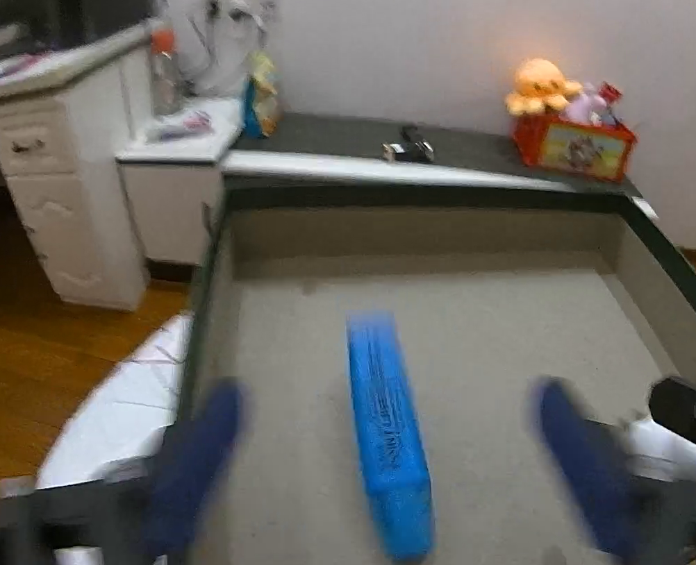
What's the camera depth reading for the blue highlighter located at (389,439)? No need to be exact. Around 16 centimeters.
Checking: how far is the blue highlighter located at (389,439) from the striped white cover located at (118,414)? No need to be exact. 14 centimeters or so.
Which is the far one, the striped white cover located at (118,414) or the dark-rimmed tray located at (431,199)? The dark-rimmed tray, by depth.
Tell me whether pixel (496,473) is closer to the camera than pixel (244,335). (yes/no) yes
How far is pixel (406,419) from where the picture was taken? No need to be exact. The depth is 17 centimeters.
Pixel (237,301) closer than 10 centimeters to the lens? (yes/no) no
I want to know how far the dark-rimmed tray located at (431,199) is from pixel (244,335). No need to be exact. About 13 centimeters, straight-line.
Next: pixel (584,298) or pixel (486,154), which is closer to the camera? Going with pixel (584,298).
